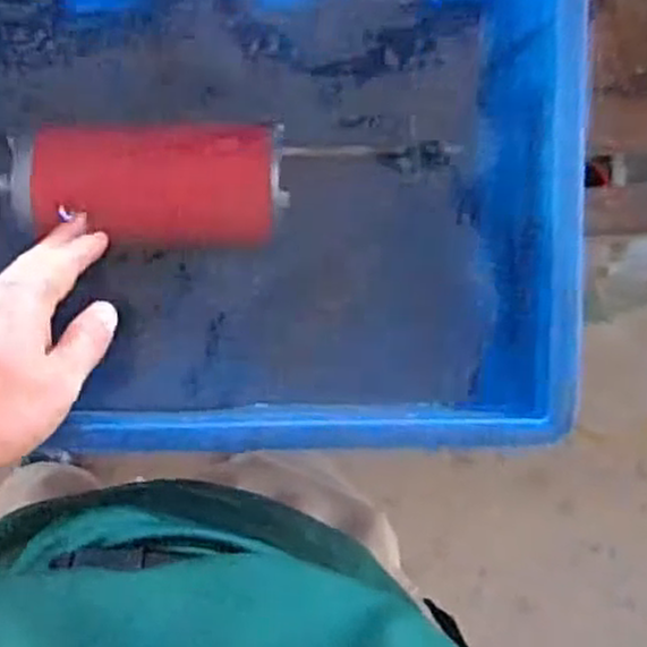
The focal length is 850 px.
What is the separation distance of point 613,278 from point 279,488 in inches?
37.09

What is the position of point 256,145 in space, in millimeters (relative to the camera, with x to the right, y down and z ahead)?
(-44, -110, 538)

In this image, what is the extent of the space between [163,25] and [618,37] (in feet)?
1.117

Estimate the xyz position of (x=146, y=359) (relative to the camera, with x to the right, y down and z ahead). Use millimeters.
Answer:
(-112, 23, 524)

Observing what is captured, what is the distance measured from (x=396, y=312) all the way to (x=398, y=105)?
0.420 feet

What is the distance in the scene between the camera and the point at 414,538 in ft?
4.966

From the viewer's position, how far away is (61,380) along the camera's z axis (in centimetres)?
40.8

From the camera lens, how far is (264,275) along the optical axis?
1.774ft

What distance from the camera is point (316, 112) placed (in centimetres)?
53.1

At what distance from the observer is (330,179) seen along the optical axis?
21.33 inches

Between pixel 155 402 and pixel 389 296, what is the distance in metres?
0.166

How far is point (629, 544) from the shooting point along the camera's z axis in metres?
1.354

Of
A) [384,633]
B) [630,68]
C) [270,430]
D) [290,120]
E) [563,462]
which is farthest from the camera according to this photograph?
[563,462]

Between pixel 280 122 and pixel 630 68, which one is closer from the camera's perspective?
pixel 280 122

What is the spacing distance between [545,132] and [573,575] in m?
1.068

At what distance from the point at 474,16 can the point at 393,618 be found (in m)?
0.354

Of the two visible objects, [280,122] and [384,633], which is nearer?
[384,633]

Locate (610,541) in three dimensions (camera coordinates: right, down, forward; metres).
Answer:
(0.419, 0.331, 1.366)

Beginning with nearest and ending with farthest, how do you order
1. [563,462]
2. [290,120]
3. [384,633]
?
[384,633] → [290,120] → [563,462]

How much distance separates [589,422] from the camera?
1.388 metres

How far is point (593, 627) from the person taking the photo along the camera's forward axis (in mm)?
1410

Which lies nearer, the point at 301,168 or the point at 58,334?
the point at 58,334

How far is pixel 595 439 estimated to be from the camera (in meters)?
1.364
